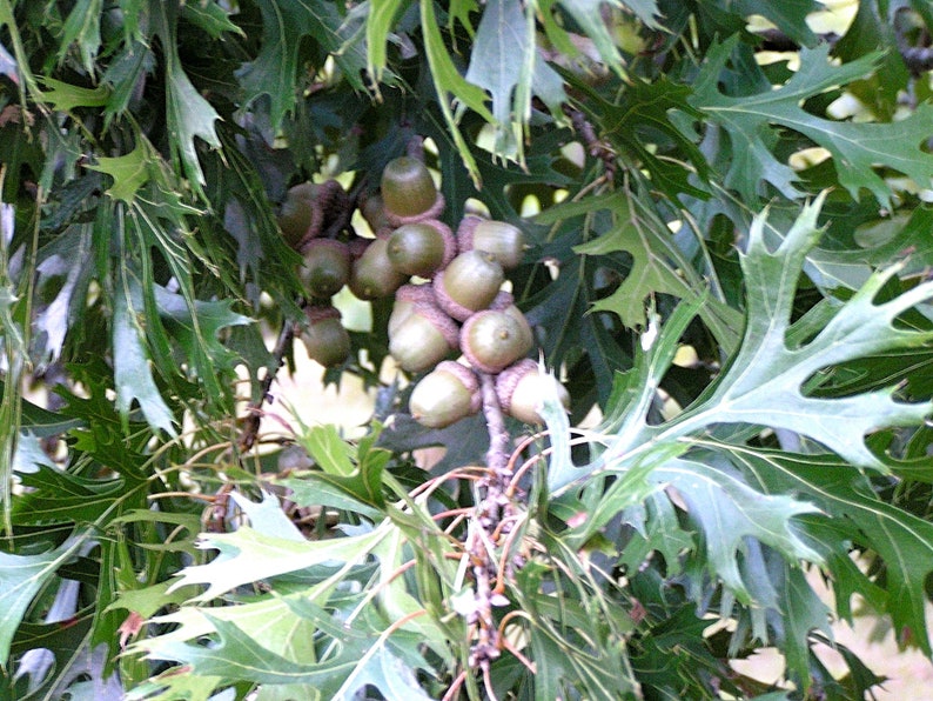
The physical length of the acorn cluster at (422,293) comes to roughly ninety-three millimetres.
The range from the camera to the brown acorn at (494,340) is four hundred twelve millimetres.
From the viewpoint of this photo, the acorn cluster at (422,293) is four hundred thirty-seven millimetres away.
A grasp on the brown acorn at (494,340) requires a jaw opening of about seventeen millimetres.
